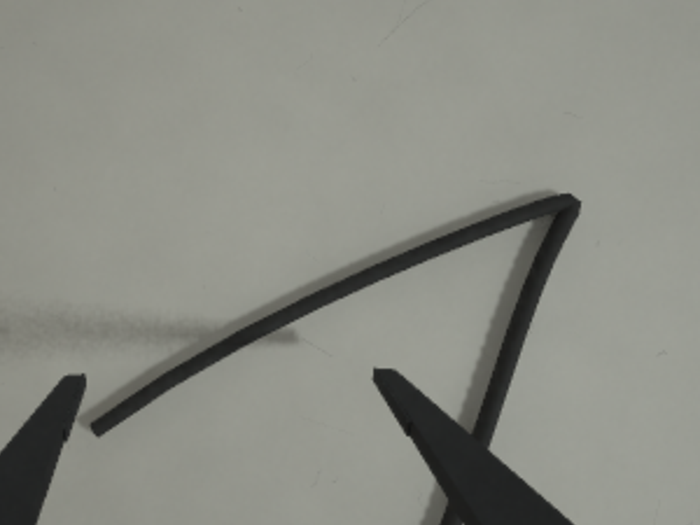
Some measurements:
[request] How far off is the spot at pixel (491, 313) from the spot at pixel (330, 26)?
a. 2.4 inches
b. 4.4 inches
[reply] b
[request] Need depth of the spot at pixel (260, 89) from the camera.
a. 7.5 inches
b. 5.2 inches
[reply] a
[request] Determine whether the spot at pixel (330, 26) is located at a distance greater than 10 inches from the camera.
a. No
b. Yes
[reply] a
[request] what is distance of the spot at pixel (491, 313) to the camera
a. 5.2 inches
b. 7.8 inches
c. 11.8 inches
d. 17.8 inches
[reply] b
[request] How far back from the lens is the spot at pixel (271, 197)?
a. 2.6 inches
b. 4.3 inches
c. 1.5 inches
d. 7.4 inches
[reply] d
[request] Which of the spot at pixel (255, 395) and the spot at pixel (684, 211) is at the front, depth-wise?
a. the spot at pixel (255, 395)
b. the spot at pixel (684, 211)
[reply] a
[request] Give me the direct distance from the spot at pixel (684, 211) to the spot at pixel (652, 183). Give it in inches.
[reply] 0.5 inches
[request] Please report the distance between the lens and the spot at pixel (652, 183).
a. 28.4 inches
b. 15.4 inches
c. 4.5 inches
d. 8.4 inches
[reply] d
